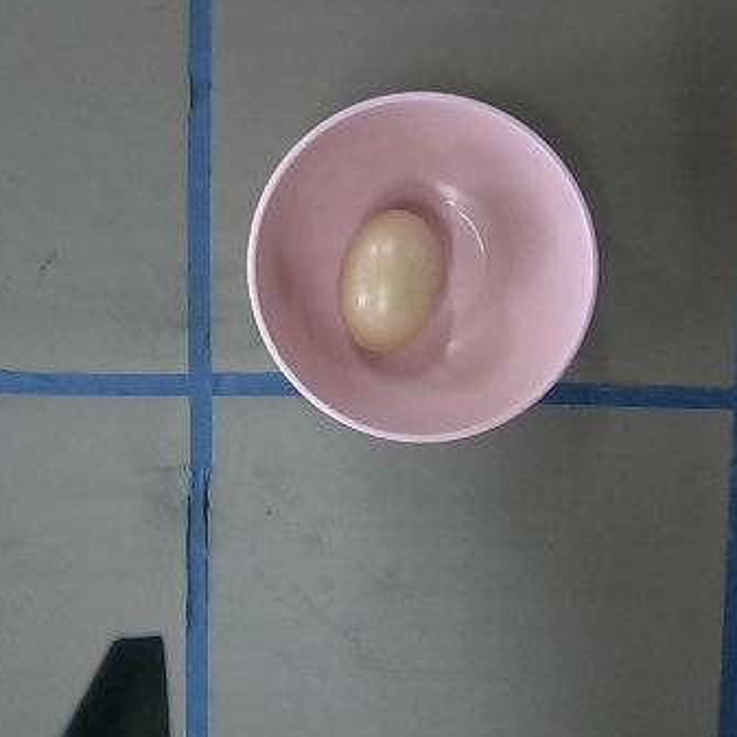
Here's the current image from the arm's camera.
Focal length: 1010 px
The tan egg lies roughly 26 cm from the fingertips.
